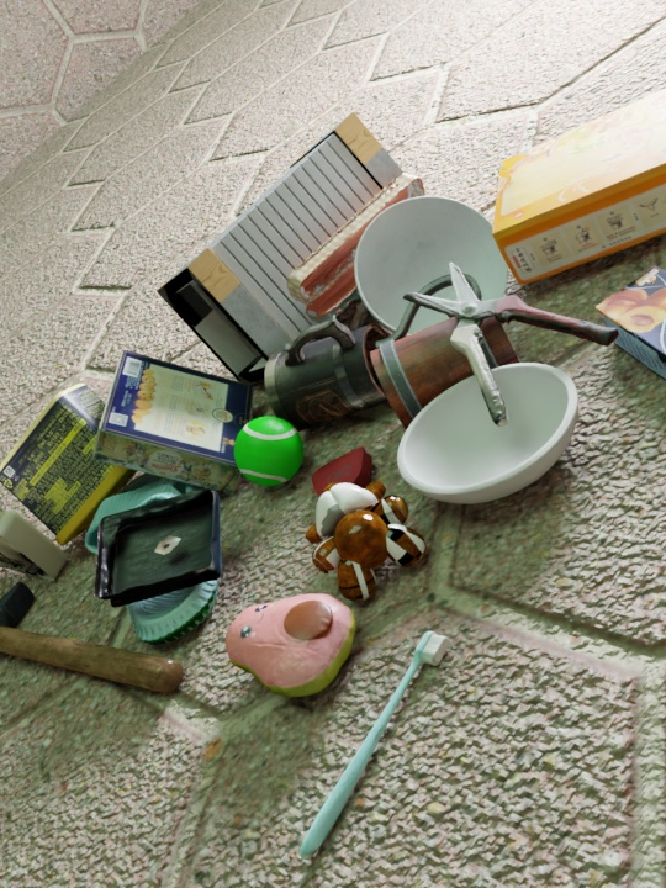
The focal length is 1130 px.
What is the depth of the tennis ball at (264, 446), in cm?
105.8
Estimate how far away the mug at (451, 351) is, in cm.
99.1
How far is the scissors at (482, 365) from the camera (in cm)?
91.5
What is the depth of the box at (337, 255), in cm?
113.3
